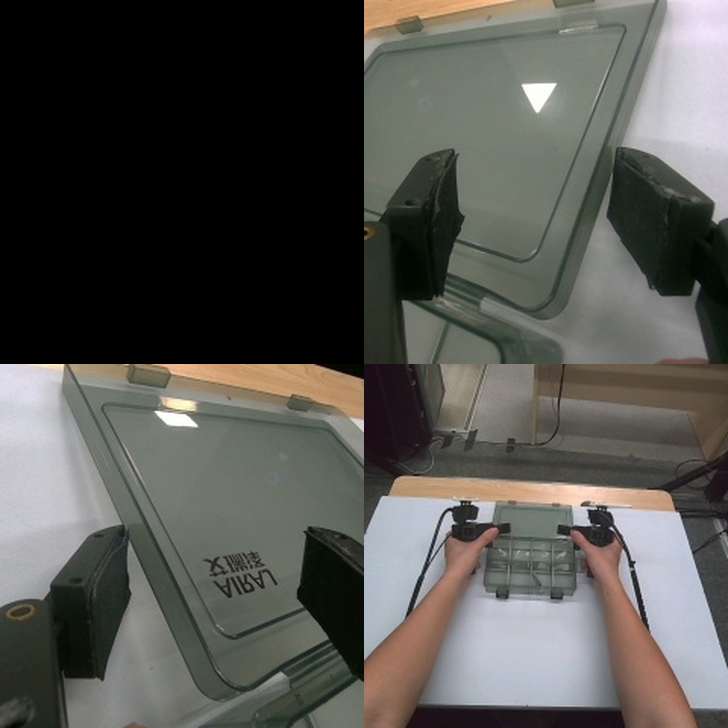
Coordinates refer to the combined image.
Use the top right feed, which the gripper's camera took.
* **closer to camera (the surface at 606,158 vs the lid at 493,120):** surface at 606,158
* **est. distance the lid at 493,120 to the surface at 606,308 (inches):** 3.8
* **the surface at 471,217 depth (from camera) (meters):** 0.135
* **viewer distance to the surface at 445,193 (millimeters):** 83
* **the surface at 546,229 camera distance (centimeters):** 11.2
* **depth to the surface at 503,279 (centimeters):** 11.1
